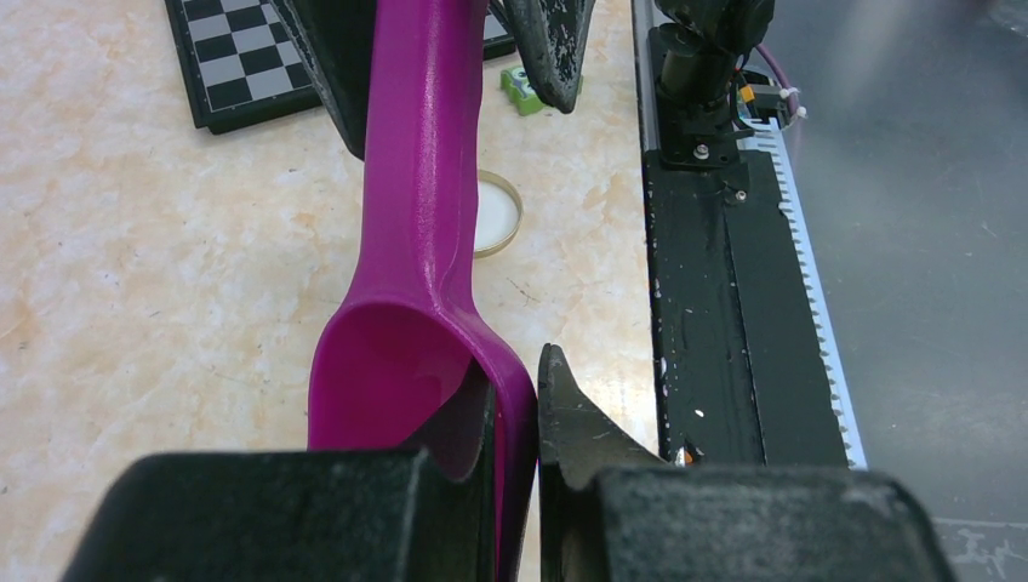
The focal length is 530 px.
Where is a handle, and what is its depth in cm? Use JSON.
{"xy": [426, 60], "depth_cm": 11.8}
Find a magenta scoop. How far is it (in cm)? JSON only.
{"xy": [405, 338], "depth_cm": 13.0}
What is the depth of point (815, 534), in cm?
3.1
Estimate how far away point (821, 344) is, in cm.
37.6
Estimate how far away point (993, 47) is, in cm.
57.3
